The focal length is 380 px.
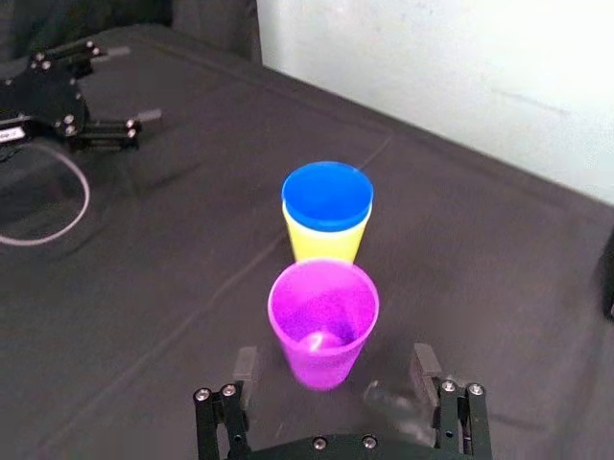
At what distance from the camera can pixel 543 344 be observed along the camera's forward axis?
0.288 meters

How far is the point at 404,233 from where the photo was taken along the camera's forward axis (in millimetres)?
364

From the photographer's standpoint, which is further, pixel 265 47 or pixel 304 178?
pixel 265 47

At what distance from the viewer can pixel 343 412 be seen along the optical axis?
0.254 meters

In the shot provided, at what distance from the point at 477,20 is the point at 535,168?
27.3cm

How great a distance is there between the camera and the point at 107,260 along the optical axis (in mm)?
341

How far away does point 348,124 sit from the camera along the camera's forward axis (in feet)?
1.610

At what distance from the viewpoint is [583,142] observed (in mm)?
599

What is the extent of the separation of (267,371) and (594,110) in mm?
618

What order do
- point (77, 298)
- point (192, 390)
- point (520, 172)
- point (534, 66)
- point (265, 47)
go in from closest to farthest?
point (192, 390), point (77, 298), point (520, 172), point (534, 66), point (265, 47)

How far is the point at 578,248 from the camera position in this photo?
0.351 m

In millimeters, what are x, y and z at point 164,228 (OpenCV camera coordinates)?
(-142, -7, 367)

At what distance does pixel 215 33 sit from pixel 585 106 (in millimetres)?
705

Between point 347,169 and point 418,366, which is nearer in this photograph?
point 418,366

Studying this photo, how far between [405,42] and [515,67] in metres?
0.206

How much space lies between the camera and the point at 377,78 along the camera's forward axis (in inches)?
31.14

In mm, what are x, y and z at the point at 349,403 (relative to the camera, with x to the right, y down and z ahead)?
(26, 115, 258)

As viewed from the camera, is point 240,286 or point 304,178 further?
point 240,286

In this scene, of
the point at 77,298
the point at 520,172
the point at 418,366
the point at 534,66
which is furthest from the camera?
the point at 534,66

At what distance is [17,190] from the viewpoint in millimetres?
404

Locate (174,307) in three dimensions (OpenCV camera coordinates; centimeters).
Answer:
(-11.2, 5.8, 30.9)

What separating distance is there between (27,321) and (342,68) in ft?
2.492

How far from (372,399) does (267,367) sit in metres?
0.078
